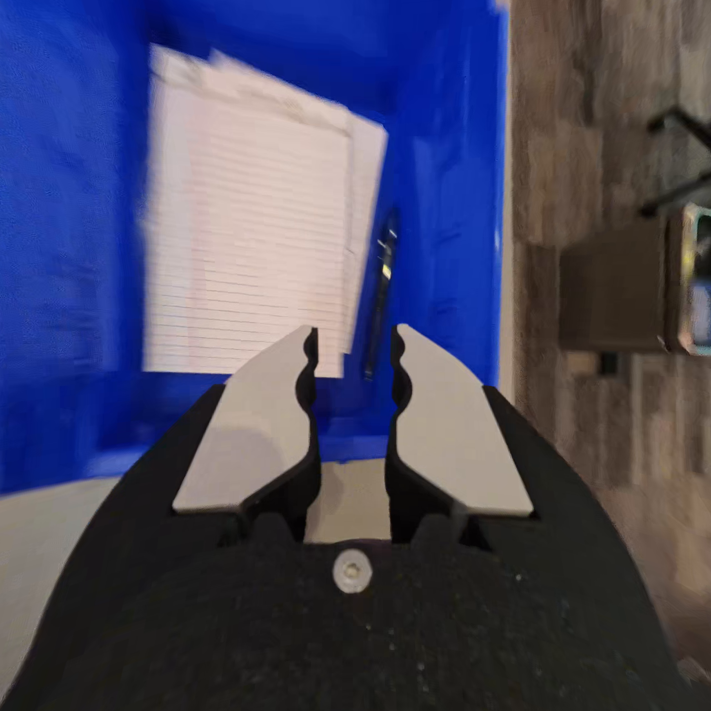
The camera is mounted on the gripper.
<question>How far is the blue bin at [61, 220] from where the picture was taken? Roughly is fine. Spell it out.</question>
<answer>five inches</answer>
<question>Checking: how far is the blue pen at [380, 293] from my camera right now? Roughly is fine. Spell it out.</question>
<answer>ten inches</answer>
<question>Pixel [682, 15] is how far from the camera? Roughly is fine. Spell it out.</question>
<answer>fifty-seven inches</answer>
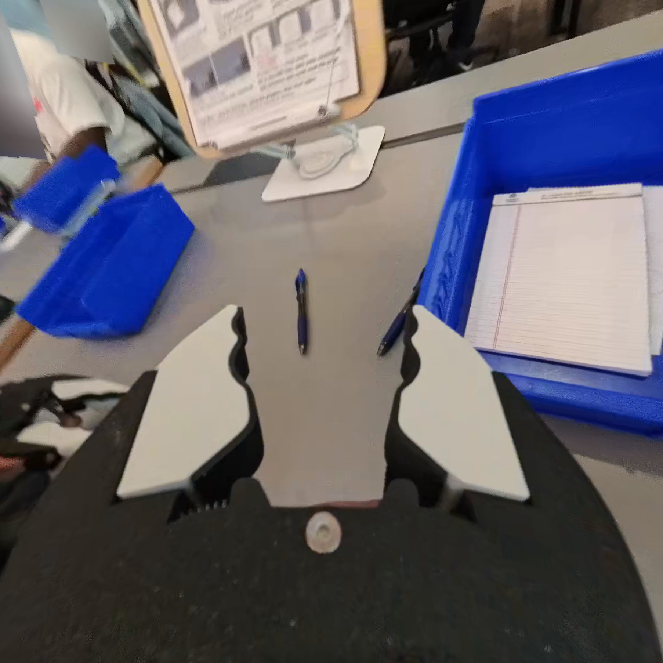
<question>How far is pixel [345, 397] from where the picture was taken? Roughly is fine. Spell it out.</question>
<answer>twelve inches</answer>
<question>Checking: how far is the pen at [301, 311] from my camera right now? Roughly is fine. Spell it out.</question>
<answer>fifteen inches</answer>
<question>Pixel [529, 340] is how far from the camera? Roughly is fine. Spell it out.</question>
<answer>ten inches</answer>
